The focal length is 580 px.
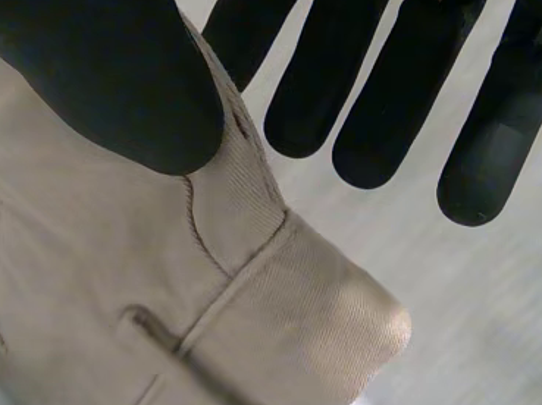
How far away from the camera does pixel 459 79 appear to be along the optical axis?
0.585 metres

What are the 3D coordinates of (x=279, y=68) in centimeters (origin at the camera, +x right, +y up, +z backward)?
(1.0, 14.9, -64.2)

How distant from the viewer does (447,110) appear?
1.938 ft

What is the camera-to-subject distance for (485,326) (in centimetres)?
57.4

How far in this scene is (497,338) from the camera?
0.570 metres

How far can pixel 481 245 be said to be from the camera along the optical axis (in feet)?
1.890

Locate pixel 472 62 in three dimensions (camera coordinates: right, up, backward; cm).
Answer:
(20.5, 14.3, -58.0)

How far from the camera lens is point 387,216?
0.606 metres

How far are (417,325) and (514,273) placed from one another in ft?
0.362

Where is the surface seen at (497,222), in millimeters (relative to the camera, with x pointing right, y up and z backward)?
(227, -20, -571)

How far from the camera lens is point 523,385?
56.1 cm

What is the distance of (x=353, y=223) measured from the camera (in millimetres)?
618

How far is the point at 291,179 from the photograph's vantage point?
0.639 metres
